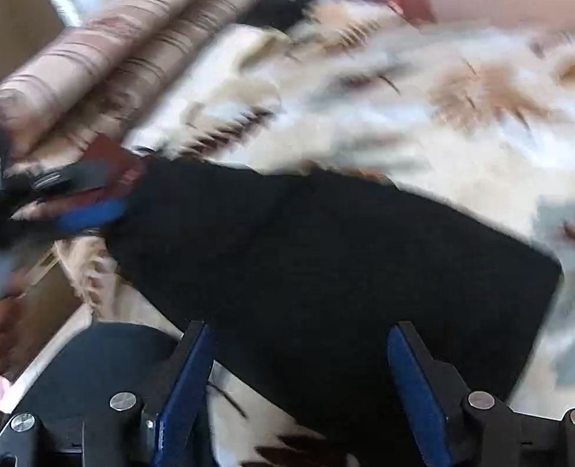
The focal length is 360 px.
How far is the spot at pixel (329, 9) from where the picture was taken?
=> 69.0 centimeters.
I need to know which is nearer the camera, the spot at pixel (35, 32) or the spot at pixel (565, 106).
=> The spot at pixel (565, 106).
Can you tell how far the spot at pixel (27, 10) is from the camera?
=> 78.4 centimeters.
The spot at pixel (27, 10) is how far from the spot at pixel (490, 422)?
=> 138.3 centimeters.
If I drew a straight line from the spot at pixel (426, 370) to the spot at pixel (139, 105), how long would it be?
=> 63.2 centimeters.
What depth does the camera see the spot at pixel (490, 422) at?
=> 6.2 centimeters.
What's the camera's distance to the spot at pixel (426, 370)?
=> 8.4 centimeters.
